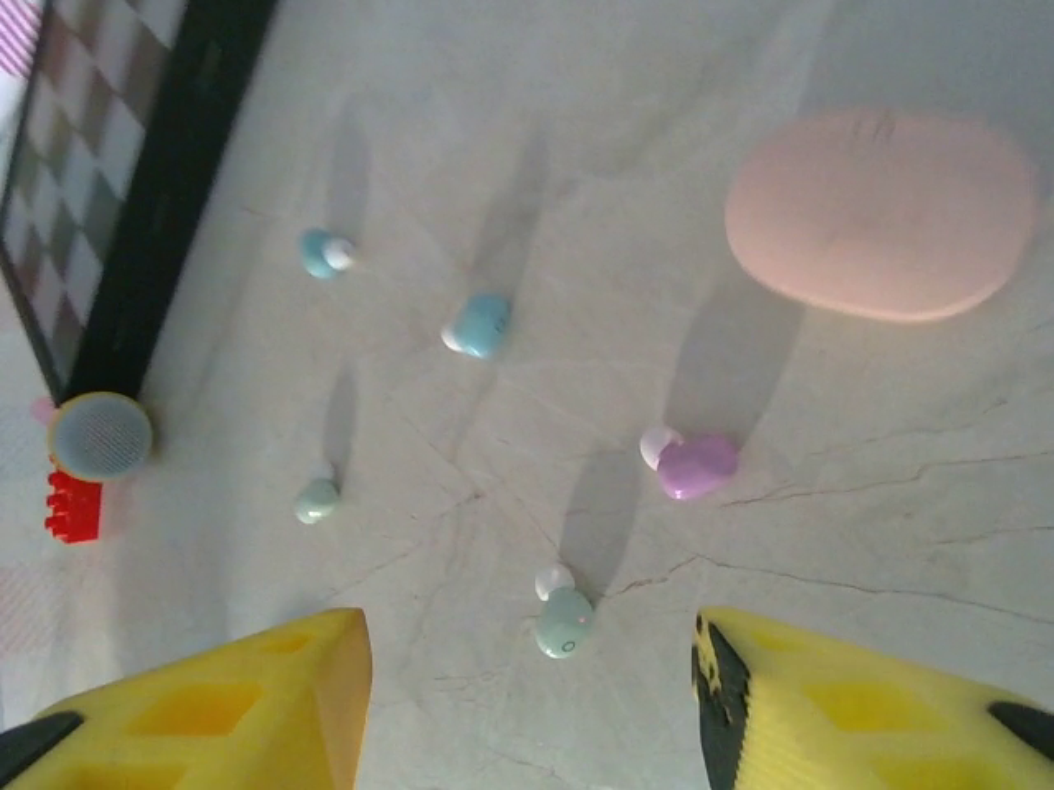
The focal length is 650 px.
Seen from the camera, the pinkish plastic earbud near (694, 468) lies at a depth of 17 cm.
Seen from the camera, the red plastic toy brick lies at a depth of 43 cm.
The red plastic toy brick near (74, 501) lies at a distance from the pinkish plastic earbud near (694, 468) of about 44 cm.
